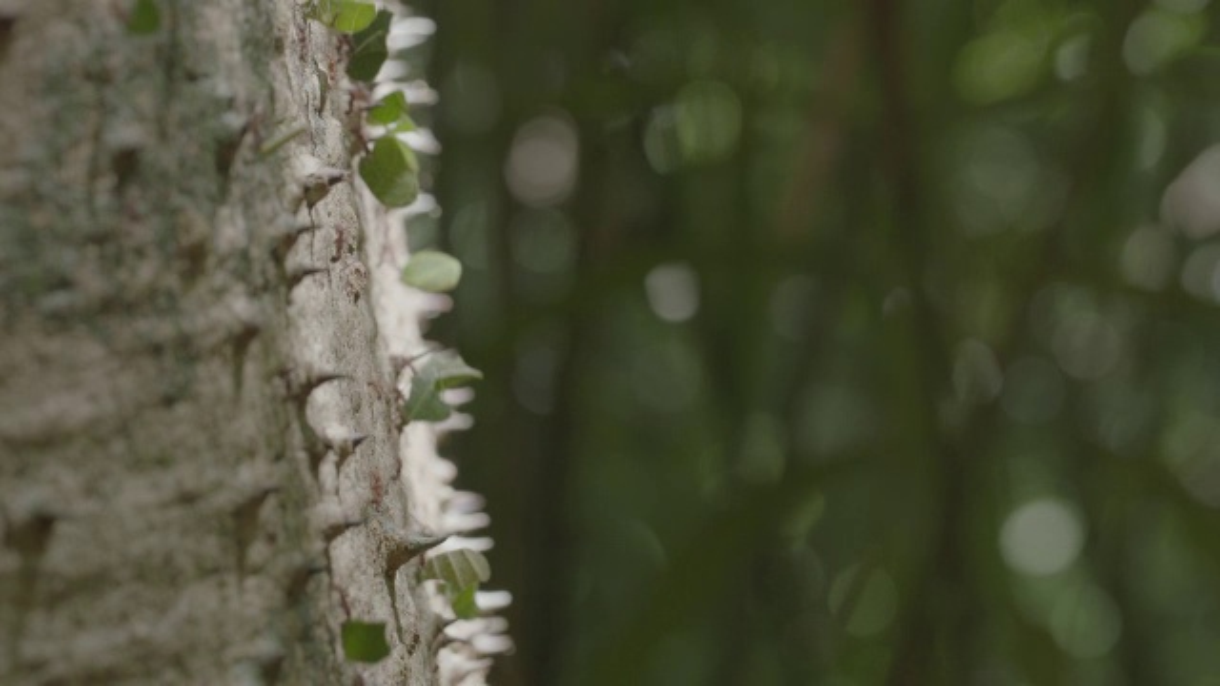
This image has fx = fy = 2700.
Find the true width of the green leaf fragment at (435, 383).

1.2 centimeters

